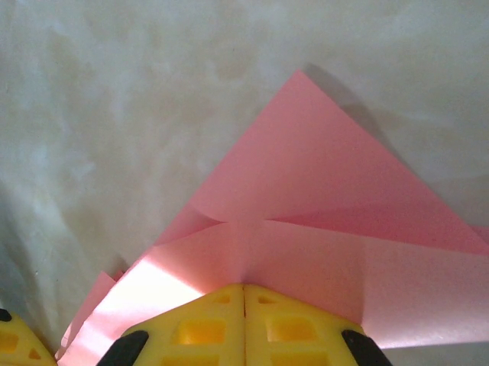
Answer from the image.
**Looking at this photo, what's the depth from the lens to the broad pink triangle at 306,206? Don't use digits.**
eight centimetres

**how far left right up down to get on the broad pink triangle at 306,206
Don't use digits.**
two centimetres to the right and three centimetres up

